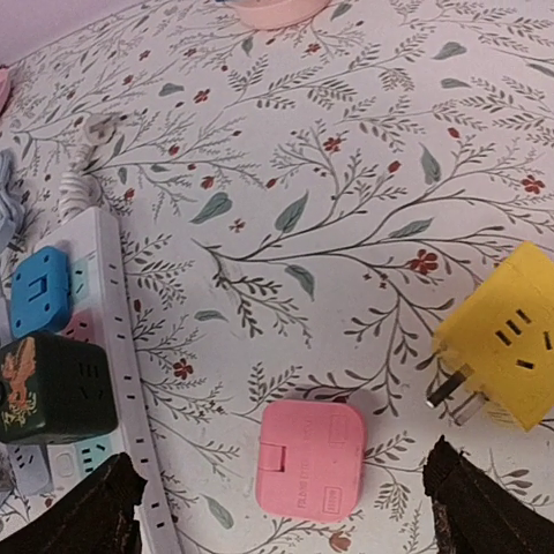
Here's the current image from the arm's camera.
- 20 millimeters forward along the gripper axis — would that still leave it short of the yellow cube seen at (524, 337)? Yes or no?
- yes
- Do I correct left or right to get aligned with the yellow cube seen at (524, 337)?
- right
